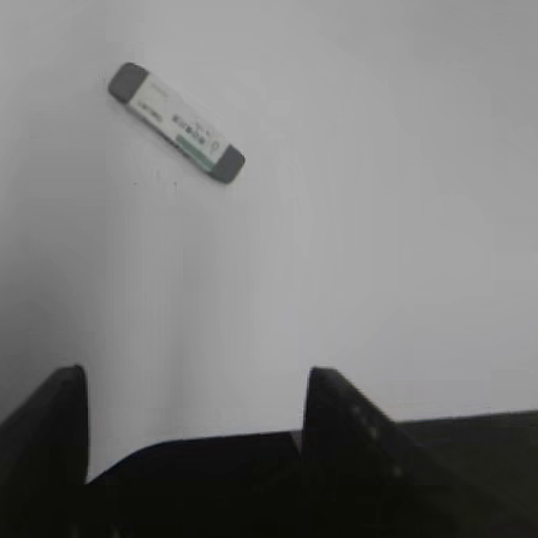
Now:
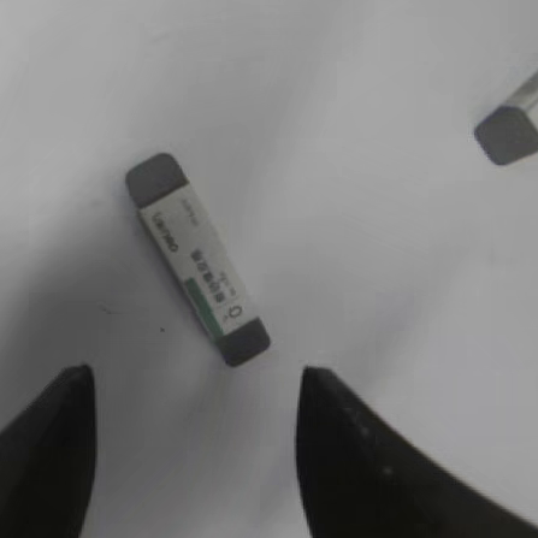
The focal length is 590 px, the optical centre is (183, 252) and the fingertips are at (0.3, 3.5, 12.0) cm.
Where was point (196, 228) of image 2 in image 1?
[168, 100]
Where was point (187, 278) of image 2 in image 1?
[176, 136]
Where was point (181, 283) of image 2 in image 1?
[173, 141]
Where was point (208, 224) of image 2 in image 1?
[175, 94]
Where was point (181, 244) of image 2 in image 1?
[163, 115]
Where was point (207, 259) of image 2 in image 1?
[183, 118]
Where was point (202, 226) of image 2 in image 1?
[171, 97]
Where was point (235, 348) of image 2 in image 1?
[225, 169]
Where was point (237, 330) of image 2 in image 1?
[221, 157]
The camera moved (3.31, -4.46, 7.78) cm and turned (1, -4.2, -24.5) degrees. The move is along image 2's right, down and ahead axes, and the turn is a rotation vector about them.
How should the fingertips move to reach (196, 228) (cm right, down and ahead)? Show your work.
Match in image 1: (168, 100)
Lens distortion: small
With the camera's turn undone = (168, 100) rotated by (-1, 4.2, 24.5) degrees = (272, 127)
Disparity in y = 127 - 228 = -101 px
Pixels from centre = 127 - 252 = -125 px
Depth = (focal length * move down - pixels from centre * move ahead) / disparity = (590 * (-4.46) - (-125) * 7.78) / (-101) = (-2631.4 - (-972.5)) / (-101) = -1658.9 / (-101) = 16.4 cm
Right of the camera = (x - centre x) * depth / focal length = (196 - 183) * 16.4 / 590 = 0.4 cm
Down from the camera = (y - centre y) * depth / focal length = (228 - 252) * 16.4 / 590 = -0.7 cm
From the fingertips = (right, down, depth) - fingertips = (0.4, -0.7, 16.4) - (0.3, 3.5, 12.0) = (0.1, -4.2, 4.4) cm
Between the fingers? no
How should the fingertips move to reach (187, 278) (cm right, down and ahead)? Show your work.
Match in image 1: (176, 136)
Lens distortion: small
With the camera's turn undone = (176, 136) rotated by (-1, 4.2, 24.5) degrees = (265, 162)
Disparity in y = 162 - 278 = -116 px
Pixels from centre = 162 - 252 = -90 px
Depth = (focal length * move down - pixels from centre * move ahead) / disparity = (590 * (-4.46) - (-90) * 7.78) / (-116) = (-2631.4 - (-700.2)) / (-116) = -1931.2 / (-116) = 16.6 cm
Right of the camera = (x - centre x) * depth / focal length = (187 - 183) * 16.6 / 590 = 0.1 cm
Down from the camera = (y - centre y) * depth / focal length = (278 - 252) * 16.6 / 590 = 0.7 cm
From the fingertips = (right, down, depth) - fingertips = (0.1, 0.7, 16.6) - (0.3, 3.5, 12.0) = (-0.2, -2.8, 4.6) cm
Between the fingers? no
